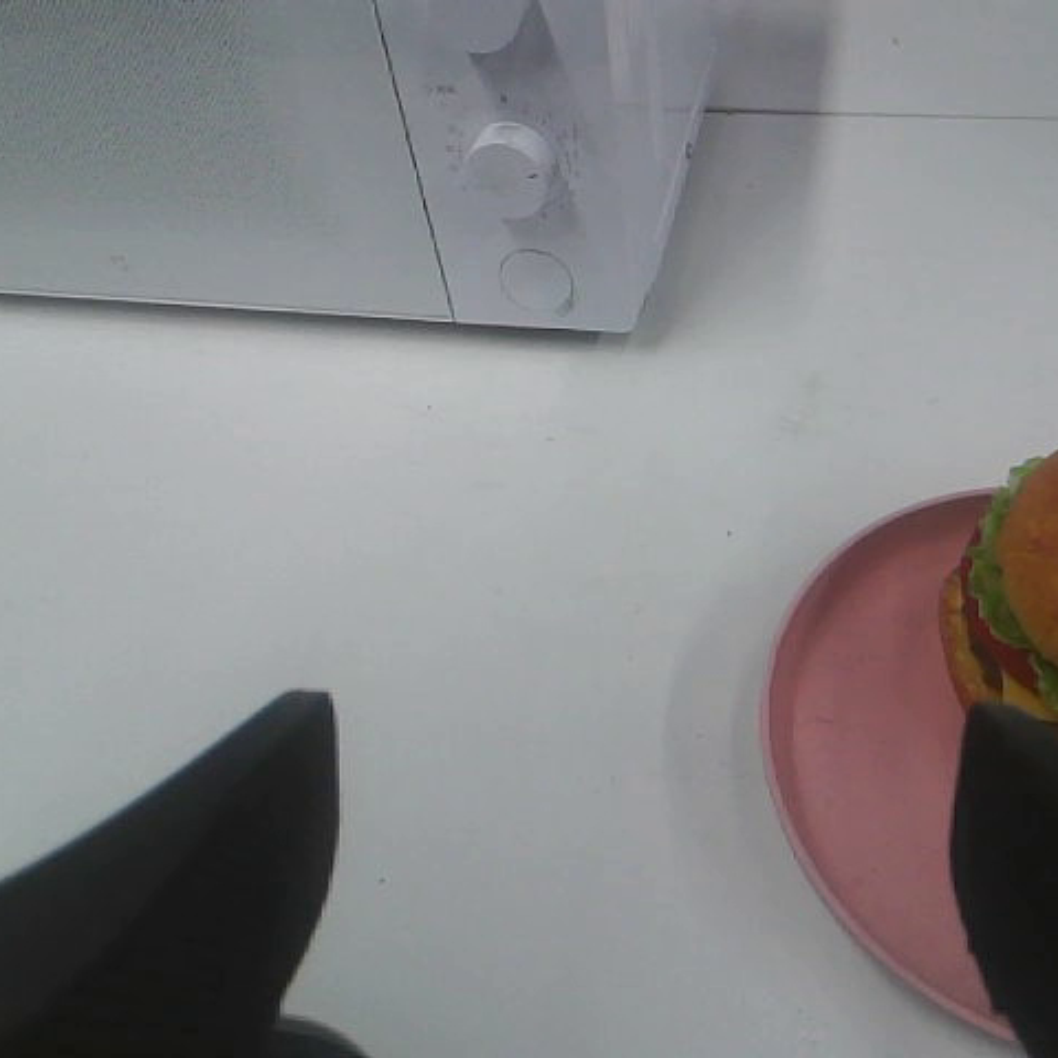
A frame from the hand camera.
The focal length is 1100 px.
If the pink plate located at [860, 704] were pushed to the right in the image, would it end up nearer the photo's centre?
No.
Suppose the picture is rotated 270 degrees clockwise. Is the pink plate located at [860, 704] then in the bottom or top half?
Top.
